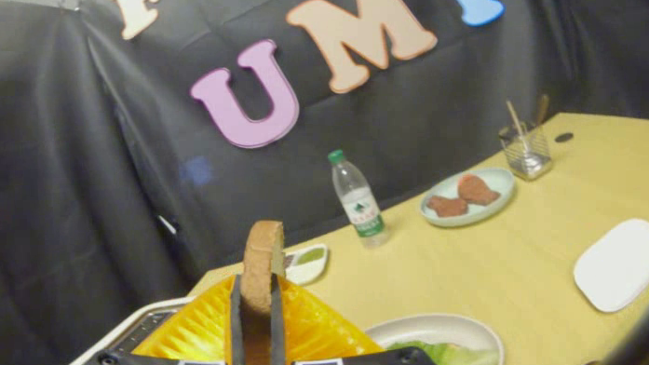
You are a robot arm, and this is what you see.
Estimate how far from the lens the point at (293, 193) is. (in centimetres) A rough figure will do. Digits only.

94

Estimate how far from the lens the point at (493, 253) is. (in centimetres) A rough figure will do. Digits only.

42

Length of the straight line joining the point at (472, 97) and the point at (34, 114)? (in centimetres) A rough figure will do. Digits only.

133

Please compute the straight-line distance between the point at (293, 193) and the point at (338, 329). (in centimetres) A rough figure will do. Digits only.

84

